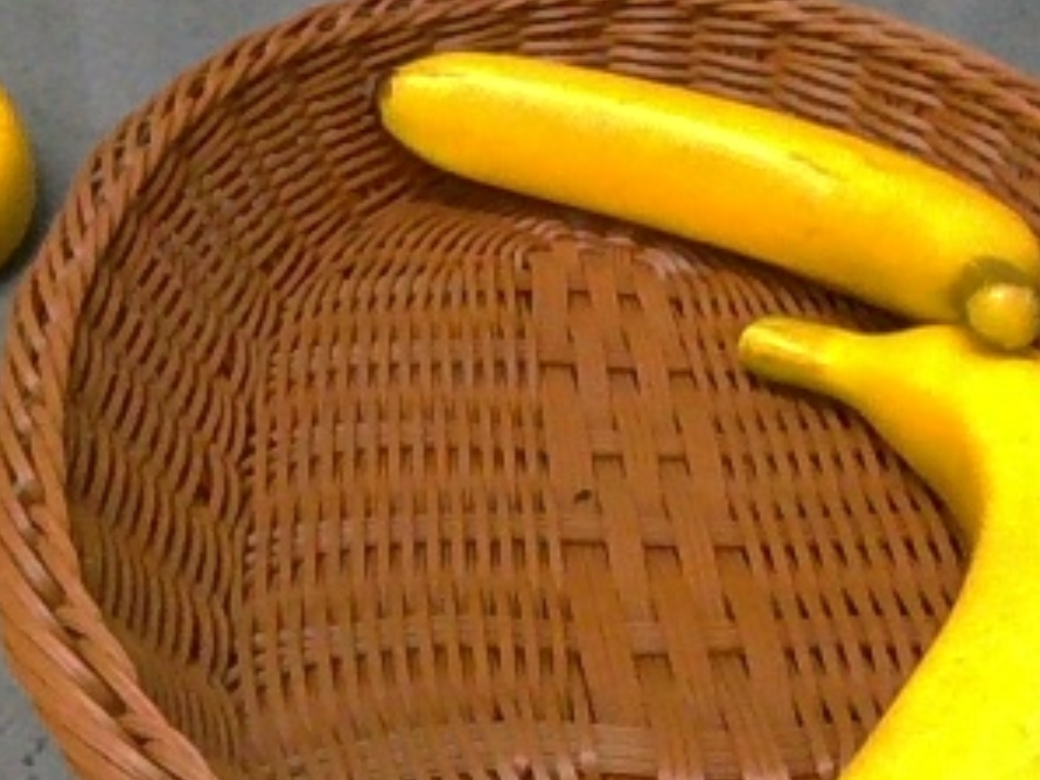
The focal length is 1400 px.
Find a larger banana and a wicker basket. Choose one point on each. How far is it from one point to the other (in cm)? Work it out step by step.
Larger banana: at (772, 187), depth ≈ 36.1 cm
Wicker basket: at (460, 624), depth ≈ 27.9 cm
Difference across the image ≈ 12.4 cm
Depth difference = 36.1 − 27.9 = 8.2 cm
Distance = √(difference across the image² + depth difference²) = √(12.4² + 8.2²) = 14.9 cm
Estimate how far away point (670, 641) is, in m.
0.275
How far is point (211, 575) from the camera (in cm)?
28.6
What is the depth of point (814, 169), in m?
0.357
